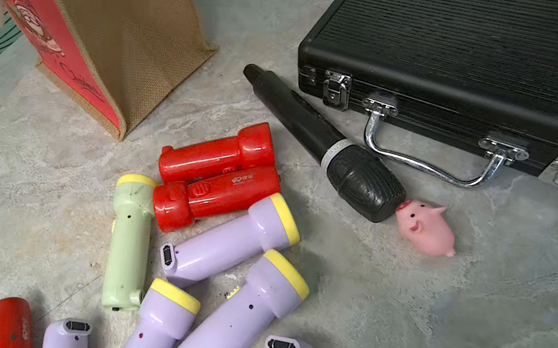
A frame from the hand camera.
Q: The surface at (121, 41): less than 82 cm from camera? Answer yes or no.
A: Yes
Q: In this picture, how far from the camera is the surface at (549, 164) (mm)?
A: Approx. 321 mm
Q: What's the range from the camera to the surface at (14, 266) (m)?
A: Approx. 0.315 m
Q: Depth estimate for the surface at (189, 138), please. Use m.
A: Approx. 0.398 m
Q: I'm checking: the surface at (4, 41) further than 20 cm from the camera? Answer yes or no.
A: Yes
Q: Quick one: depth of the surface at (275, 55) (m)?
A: Approx. 0.466 m
